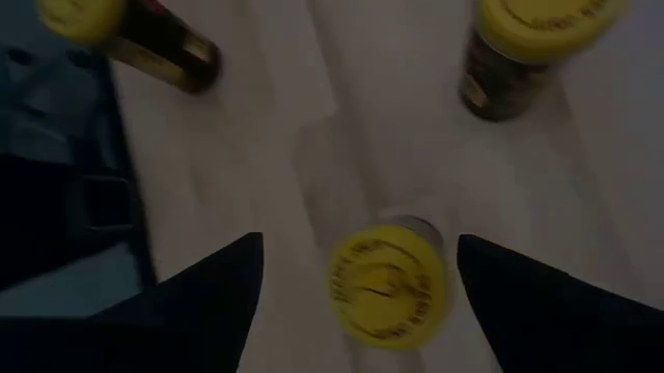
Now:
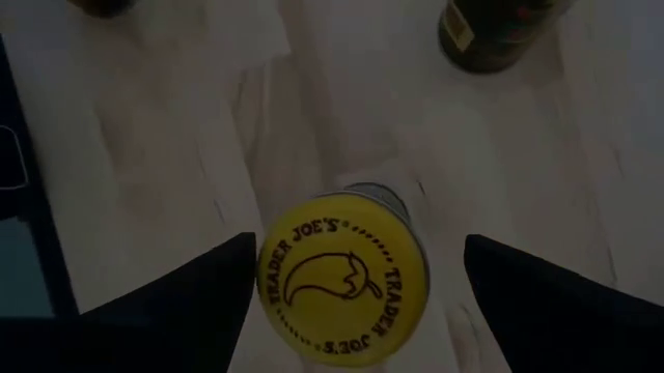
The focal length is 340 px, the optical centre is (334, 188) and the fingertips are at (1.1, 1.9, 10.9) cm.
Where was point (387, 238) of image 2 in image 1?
[417, 253]
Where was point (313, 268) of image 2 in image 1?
[366, 276]
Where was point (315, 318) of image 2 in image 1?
[369, 312]
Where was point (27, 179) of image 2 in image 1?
[132, 221]
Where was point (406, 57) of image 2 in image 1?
[433, 113]
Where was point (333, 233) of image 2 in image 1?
[380, 251]
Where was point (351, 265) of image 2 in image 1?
[393, 273]
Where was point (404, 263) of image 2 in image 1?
[430, 271]
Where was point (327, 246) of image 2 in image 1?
[376, 260]
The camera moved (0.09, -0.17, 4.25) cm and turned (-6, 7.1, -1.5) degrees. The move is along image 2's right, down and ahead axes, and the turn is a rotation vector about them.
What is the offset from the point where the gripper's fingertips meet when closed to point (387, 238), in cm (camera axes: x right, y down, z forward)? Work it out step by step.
Match in image 1: (417, 253)
Lens distortion: small
Corrected for the turn = (417, 253) rotated by (6, -7.1, 1.5) degrees = (371, 217)
Disparity in y = 217 − 238 = -21 px
Pixels from centre = 217 − 188 = 29 px
Depth = (focal length × move down − pixels from centre × move ahead) ÷ disparity = (340 × (-0.17) − 29 × 4.25) ÷ (-21) = (-57.8 − 123.25) ÷ (-21) = -181.05 ÷ (-21) = 8.6 cm
Right of the camera = (x − centre x) × depth ÷ focal length = (387 − 334) × 8.6 ÷ 340 = 1.3 cm
Down from the camera = (y − centre y) × depth ÷ focal length = (238 − 188) × 8.6 ÷ 340 = 1.3 cm
Offset = (right, down, depth) − fingertips = (1.3, 1.3, 8.6) − (1.1, 1.9, 10.9) = (0.2, -0.6, -2.3) cm
If I closed now, would that point be between the fingertips? maybe
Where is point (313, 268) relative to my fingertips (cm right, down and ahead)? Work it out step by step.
Match in image 1: (366, 276)
Lens distortion: small
Corrected for the turn = (366, 276) rotated by (6, -7.1, 1.5) degrees = (322, 239)
Disparity in y = 239 − 268 = -29 px
Pixels from centre = 239 − 188 = 51 px
Depth = (focal length × move down − pixels from centre × move ahead) ÷ disparity = (340 × (-0.17) − 51 × 4.25) ÷ (-29) = (-57.8 − 216.75) ÷ (-29) = -274.55 ÷ (-29) = 9.5 cm
Right of the camera = (x − centre x) × depth ÷ focal length = (313 − 334) × 9.5 ÷ 340 = -0.6 cm
Down from the camera = (y − centre y) × depth ÷ focal length = (268 − 188) × 9.5 ÷ 340 = 2.2 cm
Offset = (right, down, depth) − fingertips = (-0.6, 2.2, 9.5) − (1.1, 1.9, 10.9) = (-1.7, 0.3, -1.4) cm
If I closed now, would that point be between the fingertips? yes
